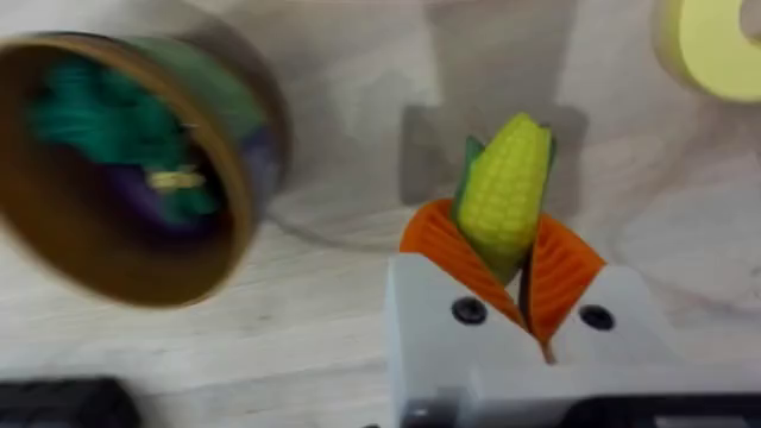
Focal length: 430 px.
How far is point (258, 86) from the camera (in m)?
0.271
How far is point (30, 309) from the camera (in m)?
0.374
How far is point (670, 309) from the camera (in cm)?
29.9
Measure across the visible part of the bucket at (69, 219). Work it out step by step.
Real size ≈ 14.1 cm
Edge pixels: (143, 38), (143, 306)
Apparent size = 306 − 38 = 268 px
